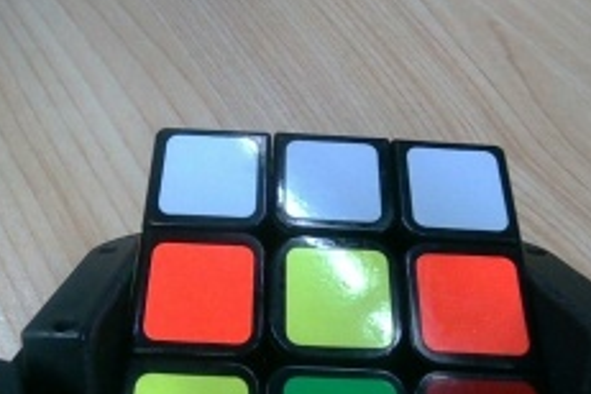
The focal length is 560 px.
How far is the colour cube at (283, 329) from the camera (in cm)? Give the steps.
Physical span ≈ 4.9 cm
Opposite edges: (135, 328), (534, 331)
Span in pixels = √((534 − 135)² + (331 − 328)²) = 399 px
Distance = focal length × physical span ÷ span in pixels = 560 × 4.9 ÷ 399 = 6.9 cm
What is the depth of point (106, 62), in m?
0.169
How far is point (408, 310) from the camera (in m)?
0.069
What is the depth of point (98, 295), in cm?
6.9
